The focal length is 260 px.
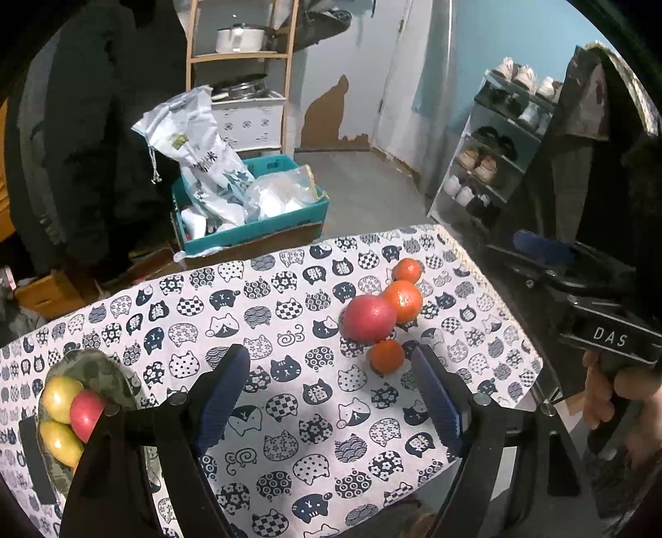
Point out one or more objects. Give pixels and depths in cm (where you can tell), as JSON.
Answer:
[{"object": "cat-print tablecloth", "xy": [290, 414], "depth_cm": 27.7}, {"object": "shoe rack", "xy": [497, 166], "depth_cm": 85.2}, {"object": "green bowl", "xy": [99, 368]}, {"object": "red apple", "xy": [87, 414]}]

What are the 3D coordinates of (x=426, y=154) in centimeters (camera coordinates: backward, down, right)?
(-132.9, -75.4, 59.2)

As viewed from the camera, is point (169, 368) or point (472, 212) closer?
point (169, 368)

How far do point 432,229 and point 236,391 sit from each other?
0.530m

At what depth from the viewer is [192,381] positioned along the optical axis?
0.259 metres

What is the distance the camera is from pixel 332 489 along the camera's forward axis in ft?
0.693

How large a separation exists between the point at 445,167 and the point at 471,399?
1.545 meters

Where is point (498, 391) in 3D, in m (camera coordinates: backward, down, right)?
(-0.311, 0.179, 0.272)

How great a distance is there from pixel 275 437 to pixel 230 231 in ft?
1.259

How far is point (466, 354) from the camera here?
36.8cm

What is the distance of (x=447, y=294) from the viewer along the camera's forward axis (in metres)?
0.442

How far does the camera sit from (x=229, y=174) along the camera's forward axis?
529mm

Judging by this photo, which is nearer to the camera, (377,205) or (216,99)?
(216,99)

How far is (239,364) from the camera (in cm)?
9.9

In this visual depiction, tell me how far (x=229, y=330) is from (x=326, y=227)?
825 millimetres

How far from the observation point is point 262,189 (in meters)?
0.536

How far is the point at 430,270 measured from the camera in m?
0.476

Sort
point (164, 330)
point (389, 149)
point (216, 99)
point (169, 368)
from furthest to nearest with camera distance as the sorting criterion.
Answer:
point (389, 149) → point (216, 99) → point (164, 330) → point (169, 368)
